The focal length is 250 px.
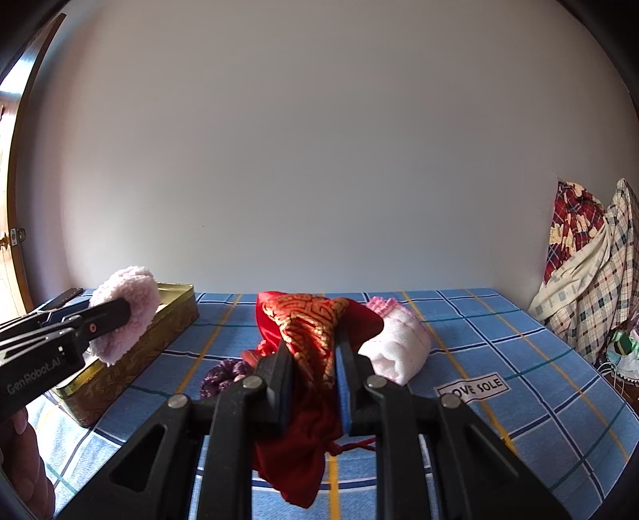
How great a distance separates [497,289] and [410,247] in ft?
0.900

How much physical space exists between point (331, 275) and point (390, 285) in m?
0.119

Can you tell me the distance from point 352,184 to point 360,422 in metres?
0.401

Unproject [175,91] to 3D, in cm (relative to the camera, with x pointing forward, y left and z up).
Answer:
(33.7, 28.0, 37.2)

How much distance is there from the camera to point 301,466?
0.077 m

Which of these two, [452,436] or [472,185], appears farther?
[472,185]

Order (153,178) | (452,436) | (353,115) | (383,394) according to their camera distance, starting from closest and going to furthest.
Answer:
1. (452,436)
2. (383,394)
3. (353,115)
4. (153,178)

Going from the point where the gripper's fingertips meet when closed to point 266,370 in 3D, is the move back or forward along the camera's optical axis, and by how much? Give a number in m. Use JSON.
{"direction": "back", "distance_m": 0.043}

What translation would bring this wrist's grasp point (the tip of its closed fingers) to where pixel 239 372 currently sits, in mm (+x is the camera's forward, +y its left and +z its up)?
(81, 70, -56)

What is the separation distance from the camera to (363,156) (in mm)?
389

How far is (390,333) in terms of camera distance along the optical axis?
24.4 cm

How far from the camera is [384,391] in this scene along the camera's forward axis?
0.236 feet

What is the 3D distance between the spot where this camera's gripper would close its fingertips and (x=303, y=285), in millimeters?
333

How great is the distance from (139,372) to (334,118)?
48.5 cm

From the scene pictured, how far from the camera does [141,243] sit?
17.19 inches

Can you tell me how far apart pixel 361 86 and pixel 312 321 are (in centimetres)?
44.3

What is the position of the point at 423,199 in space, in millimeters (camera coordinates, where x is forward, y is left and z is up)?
(410, -209, 140)

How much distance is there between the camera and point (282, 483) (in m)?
0.071

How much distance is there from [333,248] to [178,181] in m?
0.331

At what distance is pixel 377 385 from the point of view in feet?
0.246

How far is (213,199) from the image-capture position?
1.355ft

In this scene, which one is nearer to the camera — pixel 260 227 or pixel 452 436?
pixel 452 436

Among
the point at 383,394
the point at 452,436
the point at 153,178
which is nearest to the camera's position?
the point at 452,436

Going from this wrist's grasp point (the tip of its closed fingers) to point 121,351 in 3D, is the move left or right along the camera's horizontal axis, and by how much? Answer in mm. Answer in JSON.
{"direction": "left", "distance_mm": 128}

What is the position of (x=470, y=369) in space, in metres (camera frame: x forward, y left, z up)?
(0.230, -0.187, -0.113)

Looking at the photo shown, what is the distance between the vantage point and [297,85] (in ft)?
1.132

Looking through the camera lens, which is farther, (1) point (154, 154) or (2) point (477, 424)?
(1) point (154, 154)
